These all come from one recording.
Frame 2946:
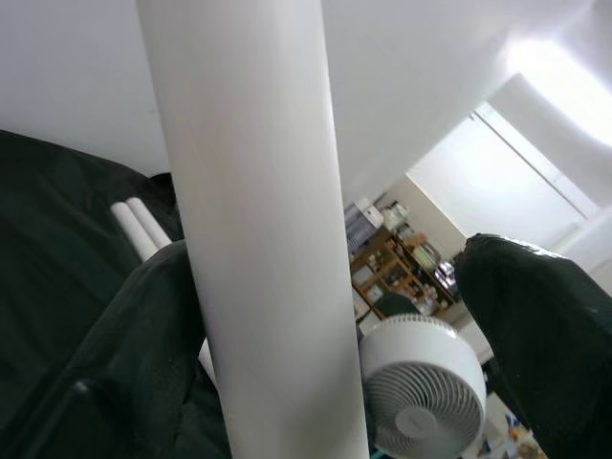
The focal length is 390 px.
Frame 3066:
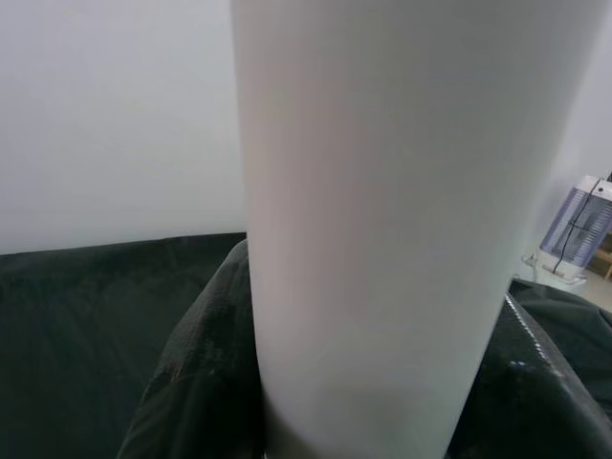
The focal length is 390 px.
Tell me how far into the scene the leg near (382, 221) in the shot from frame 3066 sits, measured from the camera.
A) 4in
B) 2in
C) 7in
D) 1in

B

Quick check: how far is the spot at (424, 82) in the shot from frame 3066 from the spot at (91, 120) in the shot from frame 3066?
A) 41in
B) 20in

B

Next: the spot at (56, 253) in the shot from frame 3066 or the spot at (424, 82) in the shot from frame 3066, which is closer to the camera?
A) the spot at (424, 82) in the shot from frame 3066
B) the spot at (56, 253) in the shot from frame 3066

A

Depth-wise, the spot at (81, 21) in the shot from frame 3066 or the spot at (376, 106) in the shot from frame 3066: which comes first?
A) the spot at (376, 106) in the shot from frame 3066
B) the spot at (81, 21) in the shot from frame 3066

A

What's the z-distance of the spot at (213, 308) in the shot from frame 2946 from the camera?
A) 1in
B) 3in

B

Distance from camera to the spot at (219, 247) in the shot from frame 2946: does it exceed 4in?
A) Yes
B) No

B

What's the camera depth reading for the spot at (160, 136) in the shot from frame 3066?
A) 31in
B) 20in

B

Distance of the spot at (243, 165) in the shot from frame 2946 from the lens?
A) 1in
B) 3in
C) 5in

B

